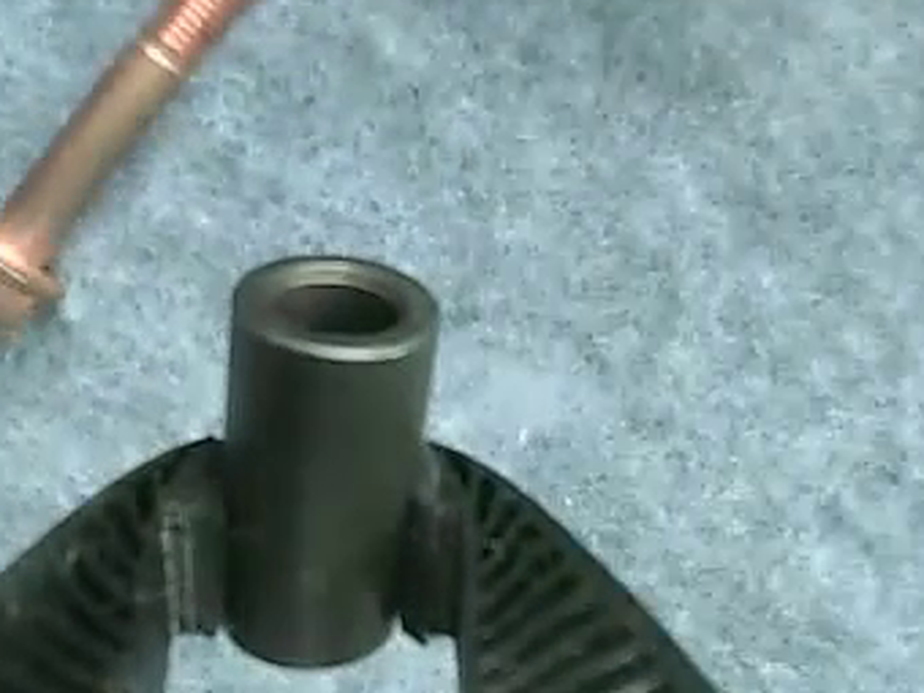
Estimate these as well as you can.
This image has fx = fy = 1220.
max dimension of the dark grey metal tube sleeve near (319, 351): 3.6 cm
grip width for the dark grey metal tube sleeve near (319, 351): 1.7 cm
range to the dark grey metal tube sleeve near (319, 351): 9.8 cm
